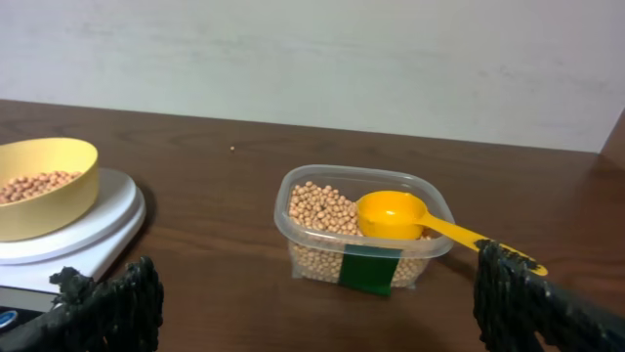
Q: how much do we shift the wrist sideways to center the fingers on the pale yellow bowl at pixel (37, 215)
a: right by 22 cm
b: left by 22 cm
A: b
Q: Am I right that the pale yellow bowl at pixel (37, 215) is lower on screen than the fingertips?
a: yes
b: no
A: b
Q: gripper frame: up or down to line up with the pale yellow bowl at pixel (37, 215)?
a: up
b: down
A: b
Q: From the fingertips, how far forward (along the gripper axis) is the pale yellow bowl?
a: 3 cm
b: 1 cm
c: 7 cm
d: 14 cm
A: d
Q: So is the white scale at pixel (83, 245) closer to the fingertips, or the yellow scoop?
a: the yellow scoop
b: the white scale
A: a
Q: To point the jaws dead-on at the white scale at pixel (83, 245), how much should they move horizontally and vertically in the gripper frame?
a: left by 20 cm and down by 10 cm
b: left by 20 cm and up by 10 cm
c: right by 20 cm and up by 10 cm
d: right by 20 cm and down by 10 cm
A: a
